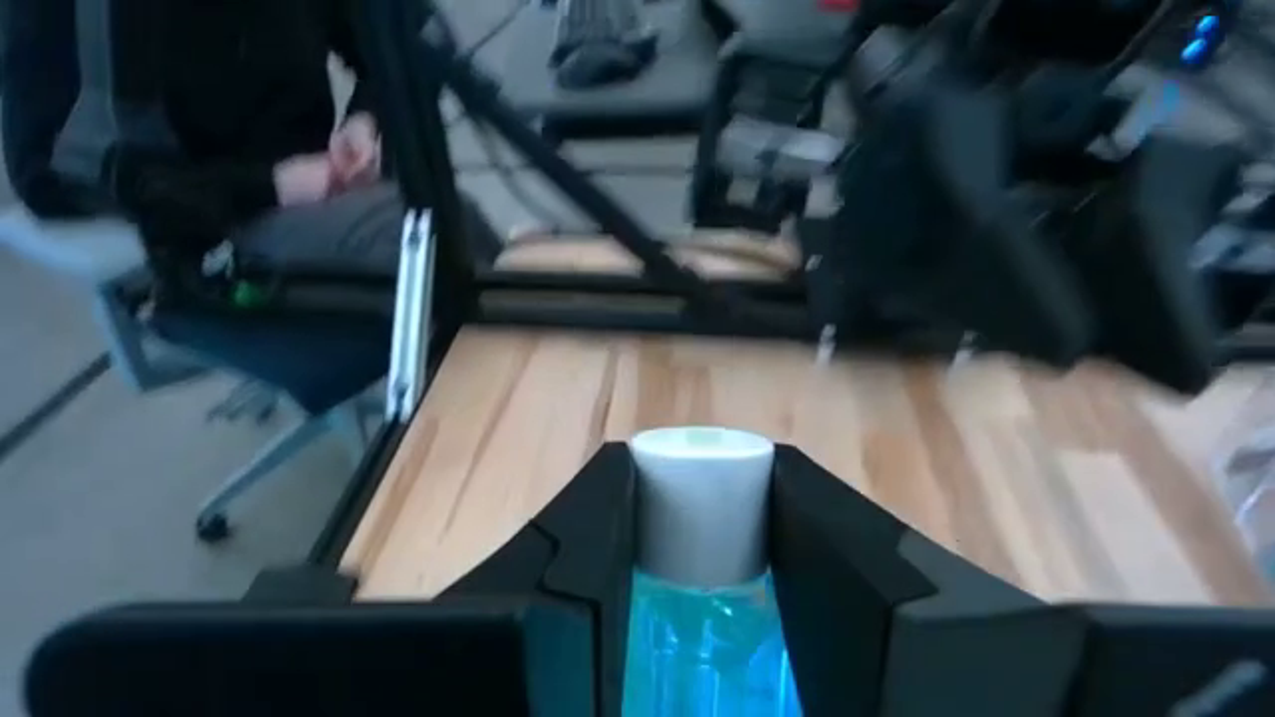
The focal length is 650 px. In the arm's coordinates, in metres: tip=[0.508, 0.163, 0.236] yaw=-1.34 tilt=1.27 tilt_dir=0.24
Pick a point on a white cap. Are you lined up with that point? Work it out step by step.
White cap: pixel (702, 496)
Going straight down, the gripper lands at: (700, 470)
Error right in the image ≈ -0.001 m
Error up in the image ≈ -0.016 m
Image right, in the arm's axes = (cos(yaw), sin(yaw)) = (cos(-1.34), sin(-1.34)) = (0.229, -0.973)
Image up, in the arm's axes = (-sin(yaw), cos(yaw)) = (0.973, 0.229)
Move = error right * image right + error up * image up = -0.001 * (0.229, -0.973) + (-0.016) * (0.973, 0.229) = (-0.016, -0.003) m
Target = tip + move = (0.508, 0.163) + (-0.016, -0.003) = (0.492, 0.160) m
Length of the move = sqrt((-0.016)^2 + (-0.003)^2) = 0.016 m
Lined up (within 0.02 m)? 0.016 < 0.02, so yes
